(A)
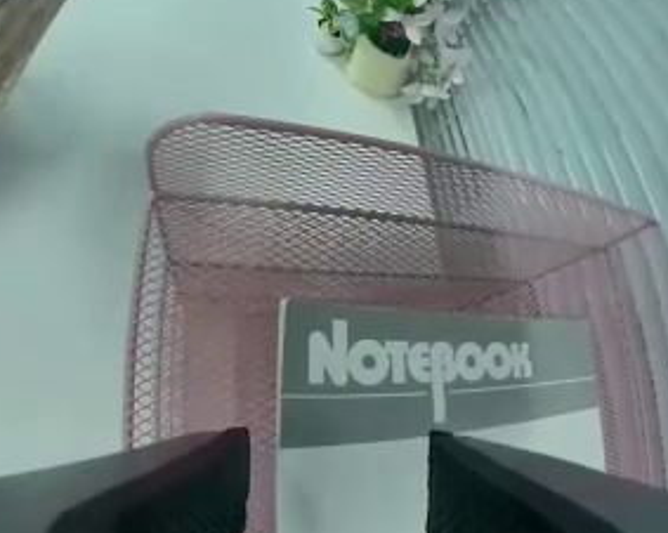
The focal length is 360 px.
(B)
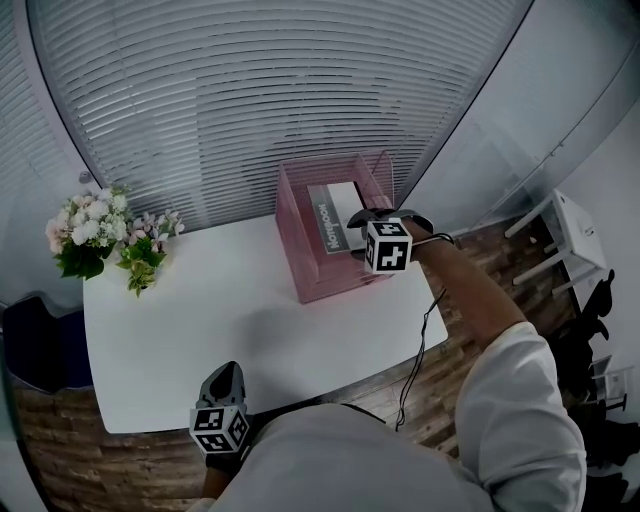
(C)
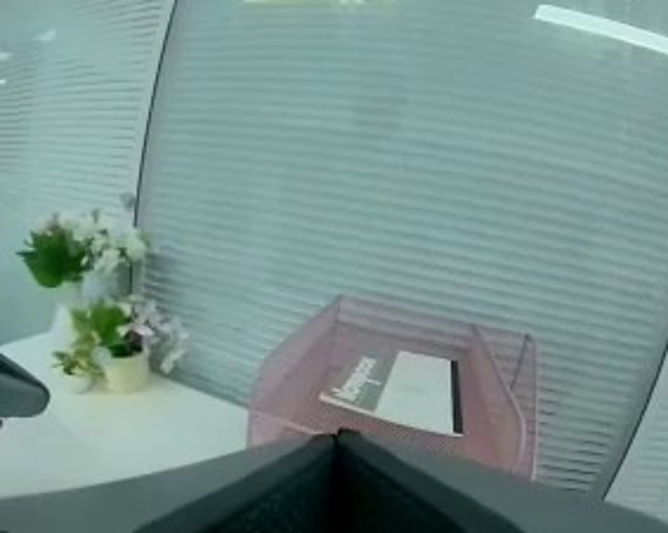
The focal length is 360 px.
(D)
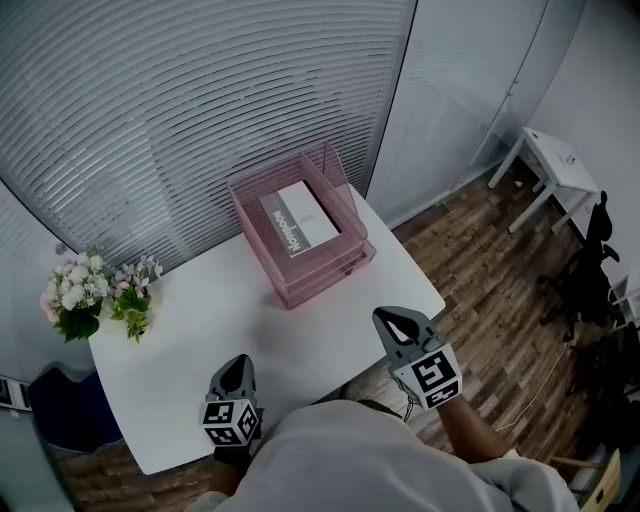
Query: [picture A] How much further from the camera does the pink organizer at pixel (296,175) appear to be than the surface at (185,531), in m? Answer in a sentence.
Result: From the camera, the pink organizer at pixel (296,175) is more distant than the surface at (185,531) by 0.073 m.
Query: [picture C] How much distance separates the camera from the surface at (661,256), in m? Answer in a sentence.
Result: The surface at (661,256) is at a depth of 0.497 m.
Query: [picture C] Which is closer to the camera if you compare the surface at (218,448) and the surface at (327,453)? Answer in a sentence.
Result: Weighing the surface at (218,448) against the surface at (327,453) for camera distance, the nearer is the surface at (327,453).
